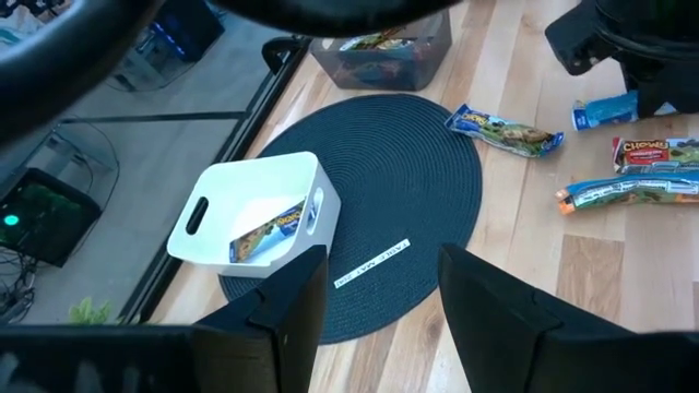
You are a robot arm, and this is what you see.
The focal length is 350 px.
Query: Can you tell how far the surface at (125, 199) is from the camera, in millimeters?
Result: Roughly 2393 millimeters.
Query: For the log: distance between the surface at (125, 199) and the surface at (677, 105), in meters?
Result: Somewhere around 2.783 meters.
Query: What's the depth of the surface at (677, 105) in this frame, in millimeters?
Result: Estimated at 265 millimeters.
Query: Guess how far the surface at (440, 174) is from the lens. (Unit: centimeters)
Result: It's 43.0 centimeters away.
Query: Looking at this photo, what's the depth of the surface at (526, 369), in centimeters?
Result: I'd say 6.1 centimeters.
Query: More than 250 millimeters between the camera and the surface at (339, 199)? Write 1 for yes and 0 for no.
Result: 1
